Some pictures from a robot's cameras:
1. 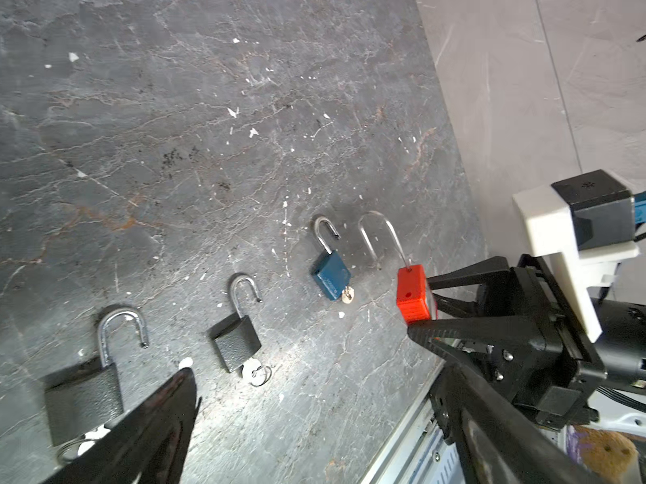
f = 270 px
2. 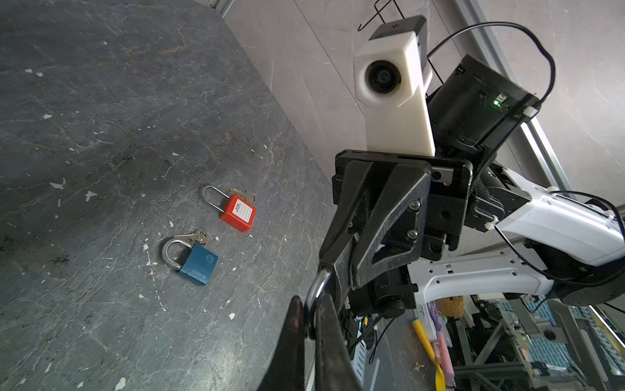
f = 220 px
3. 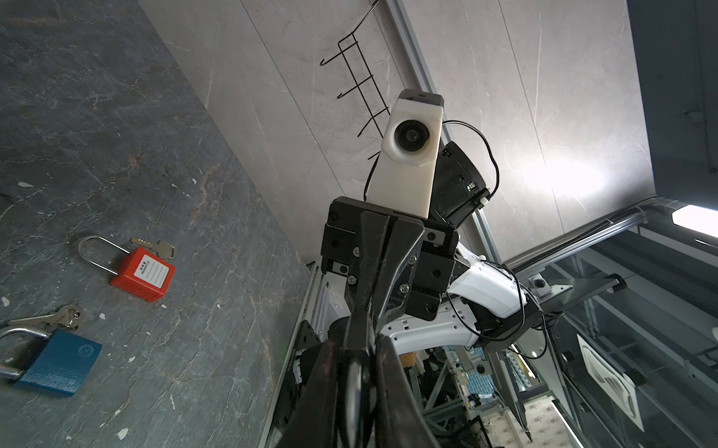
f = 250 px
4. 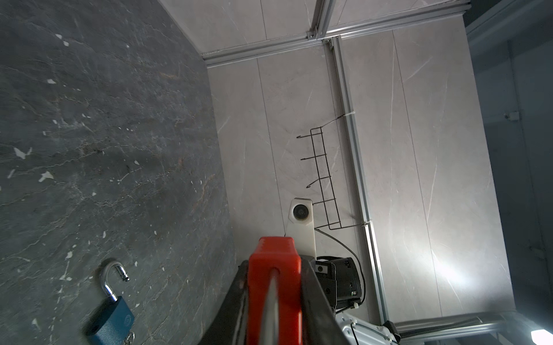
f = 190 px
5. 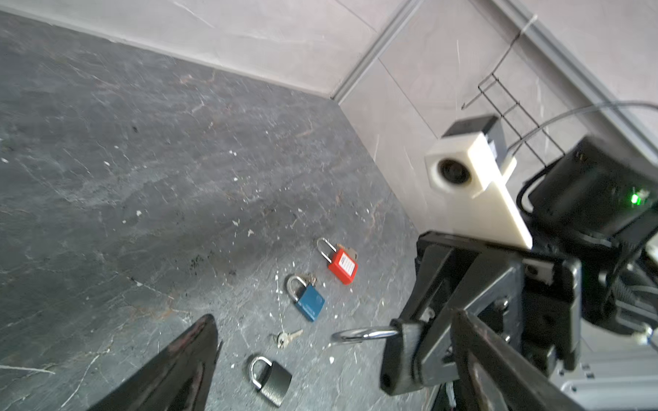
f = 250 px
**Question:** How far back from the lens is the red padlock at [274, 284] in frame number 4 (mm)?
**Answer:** Roughly 72 millimetres from the viewpoint.

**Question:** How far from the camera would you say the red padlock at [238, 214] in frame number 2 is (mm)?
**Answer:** The camera is 336 millimetres from the red padlock at [238, 214] in frame number 2.

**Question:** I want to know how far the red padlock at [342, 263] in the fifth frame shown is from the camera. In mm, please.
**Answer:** That's 432 millimetres.

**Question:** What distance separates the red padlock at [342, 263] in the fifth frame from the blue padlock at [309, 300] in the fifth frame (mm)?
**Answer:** It comes to 93 millimetres.

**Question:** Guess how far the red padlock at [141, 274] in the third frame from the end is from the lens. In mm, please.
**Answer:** 267 millimetres, roughly.

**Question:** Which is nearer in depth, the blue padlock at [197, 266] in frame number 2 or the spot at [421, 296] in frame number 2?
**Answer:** Looks like the blue padlock at [197, 266] in frame number 2.

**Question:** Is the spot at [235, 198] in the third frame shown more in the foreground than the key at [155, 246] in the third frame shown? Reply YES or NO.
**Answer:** NO

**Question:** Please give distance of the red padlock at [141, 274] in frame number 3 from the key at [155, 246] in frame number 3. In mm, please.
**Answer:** 58 millimetres

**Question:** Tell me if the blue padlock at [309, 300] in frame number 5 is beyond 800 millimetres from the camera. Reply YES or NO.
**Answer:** NO

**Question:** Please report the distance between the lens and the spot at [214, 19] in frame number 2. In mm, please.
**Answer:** Roughly 577 millimetres from the viewpoint.

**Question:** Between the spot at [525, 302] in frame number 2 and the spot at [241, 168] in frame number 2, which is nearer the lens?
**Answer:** The nearer one is the spot at [241, 168] in frame number 2.

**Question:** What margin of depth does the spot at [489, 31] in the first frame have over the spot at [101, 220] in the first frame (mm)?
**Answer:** 356 millimetres behind.

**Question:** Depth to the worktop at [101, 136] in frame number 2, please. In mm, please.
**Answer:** 259 millimetres.

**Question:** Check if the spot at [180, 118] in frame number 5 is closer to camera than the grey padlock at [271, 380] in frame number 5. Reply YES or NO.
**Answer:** NO

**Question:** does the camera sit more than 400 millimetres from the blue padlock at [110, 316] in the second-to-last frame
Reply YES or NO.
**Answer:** NO

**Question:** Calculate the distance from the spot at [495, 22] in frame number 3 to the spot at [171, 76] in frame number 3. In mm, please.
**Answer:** 705 millimetres or so.

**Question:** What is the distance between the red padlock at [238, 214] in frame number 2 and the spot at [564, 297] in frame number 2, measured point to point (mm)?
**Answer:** approx 489 millimetres

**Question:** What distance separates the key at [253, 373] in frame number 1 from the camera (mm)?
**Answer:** Around 231 millimetres.

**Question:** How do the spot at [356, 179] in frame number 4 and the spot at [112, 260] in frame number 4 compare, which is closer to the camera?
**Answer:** The spot at [112, 260] in frame number 4 sits closer.

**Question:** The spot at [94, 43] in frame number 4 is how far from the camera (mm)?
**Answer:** Around 249 millimetres.

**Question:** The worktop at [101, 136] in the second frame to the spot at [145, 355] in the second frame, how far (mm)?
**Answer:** 231 millimetres

